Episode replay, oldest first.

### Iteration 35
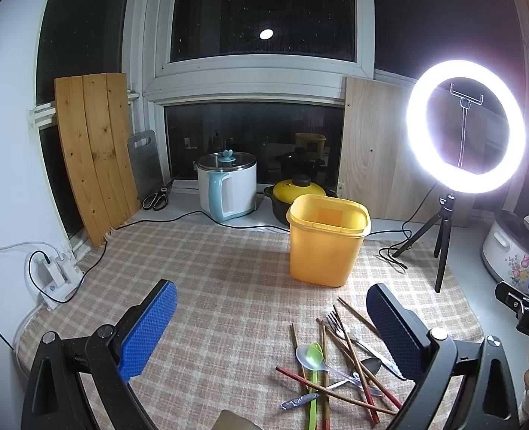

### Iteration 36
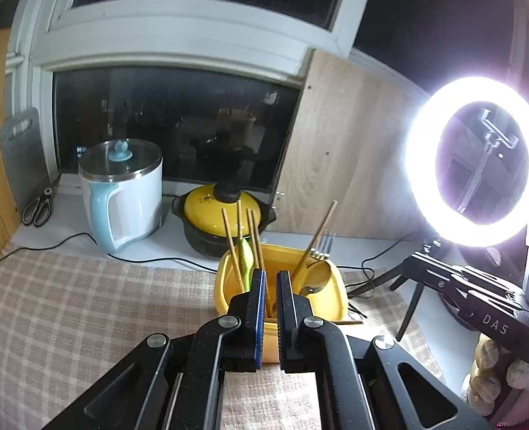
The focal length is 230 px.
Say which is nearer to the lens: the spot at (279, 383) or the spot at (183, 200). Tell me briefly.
The spot at (279, 383), I think.
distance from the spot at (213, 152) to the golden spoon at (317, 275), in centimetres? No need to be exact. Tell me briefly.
Approximately 41 centimetres.
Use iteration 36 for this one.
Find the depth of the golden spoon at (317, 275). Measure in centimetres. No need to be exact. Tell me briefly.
About 29 centimetres from the camera.
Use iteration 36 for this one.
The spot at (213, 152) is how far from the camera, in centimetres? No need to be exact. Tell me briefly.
Somewhere near 55 centimetres.
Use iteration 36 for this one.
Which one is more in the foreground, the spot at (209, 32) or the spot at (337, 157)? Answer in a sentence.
The spot at (209, 32) is closer to the camera.
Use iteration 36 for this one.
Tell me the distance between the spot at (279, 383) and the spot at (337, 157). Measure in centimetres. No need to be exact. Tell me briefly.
Roughly 46 centimetres in a straight line.
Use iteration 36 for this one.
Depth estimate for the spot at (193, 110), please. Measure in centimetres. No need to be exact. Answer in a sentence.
The depth is 48 centimetres.
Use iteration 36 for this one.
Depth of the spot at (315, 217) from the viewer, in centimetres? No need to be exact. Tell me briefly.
57 centimetres from the camera.
